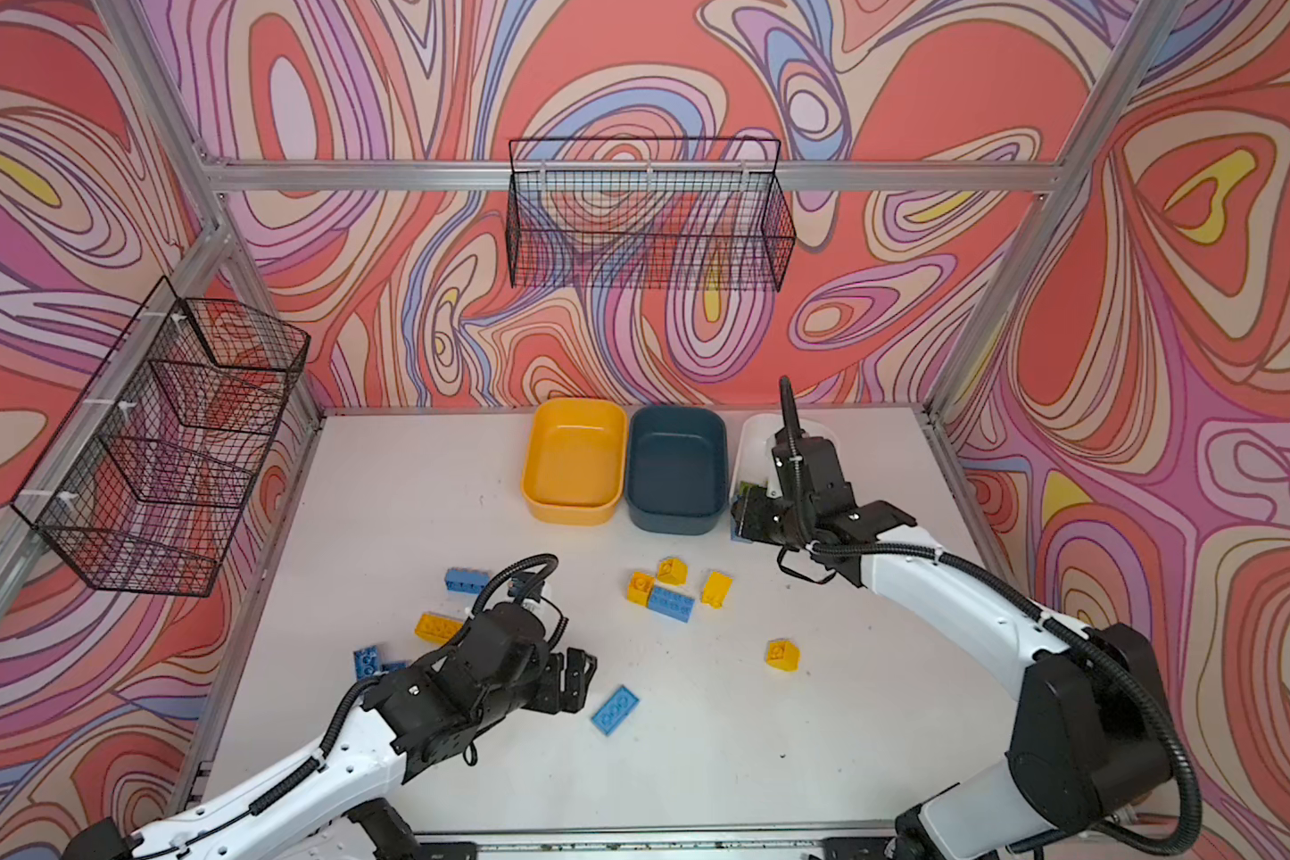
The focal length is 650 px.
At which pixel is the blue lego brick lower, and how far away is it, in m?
(622, 704), 0.878 m
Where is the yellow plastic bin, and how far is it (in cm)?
(576, 451), 116.2 cm
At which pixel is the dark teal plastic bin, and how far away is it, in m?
(678, 458), 1.149 m
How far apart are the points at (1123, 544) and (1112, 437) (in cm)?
13.9
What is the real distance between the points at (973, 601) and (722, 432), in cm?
62.9
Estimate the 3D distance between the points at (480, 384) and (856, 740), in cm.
86.2
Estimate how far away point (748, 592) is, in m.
1.001
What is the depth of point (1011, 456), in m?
1.077
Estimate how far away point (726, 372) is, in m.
1.238
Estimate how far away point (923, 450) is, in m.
1.204
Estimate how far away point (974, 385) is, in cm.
118.9
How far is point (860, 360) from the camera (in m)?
1.221
